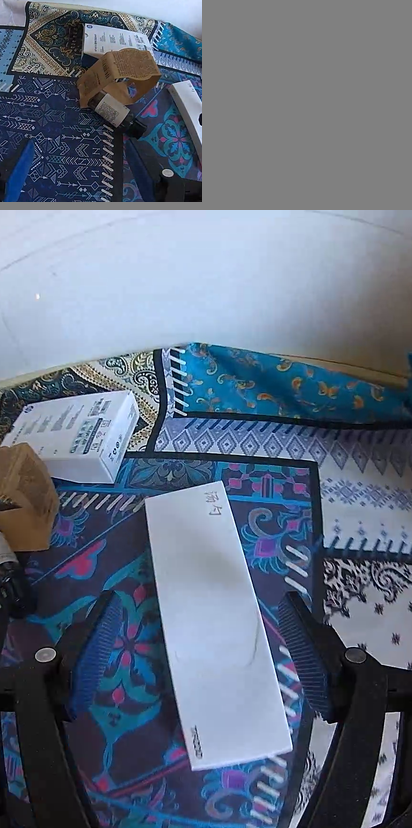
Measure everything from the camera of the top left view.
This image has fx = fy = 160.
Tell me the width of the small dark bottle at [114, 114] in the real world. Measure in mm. 27 mm, roughly.
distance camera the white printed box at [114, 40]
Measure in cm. About 24.2 cm from the camera.
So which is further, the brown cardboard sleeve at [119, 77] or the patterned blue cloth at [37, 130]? The patterned blue cloth is further away.
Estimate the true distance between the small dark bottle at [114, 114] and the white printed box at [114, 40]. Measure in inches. Around 4.8 in, point to point.
